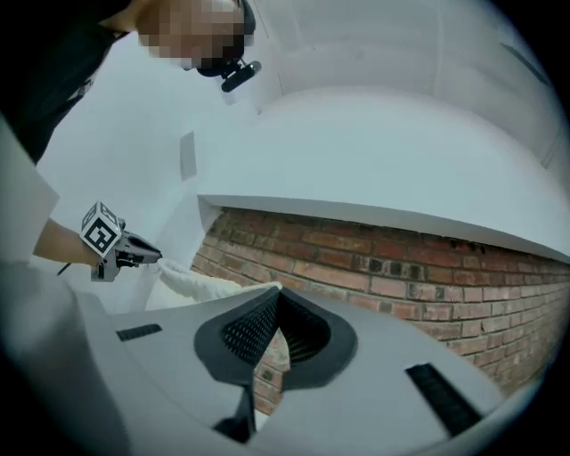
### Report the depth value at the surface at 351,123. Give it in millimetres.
506

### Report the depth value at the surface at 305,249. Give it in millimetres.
446

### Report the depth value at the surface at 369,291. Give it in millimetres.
320

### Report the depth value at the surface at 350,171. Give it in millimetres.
365

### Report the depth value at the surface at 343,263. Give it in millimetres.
385

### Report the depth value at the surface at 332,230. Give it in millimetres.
450

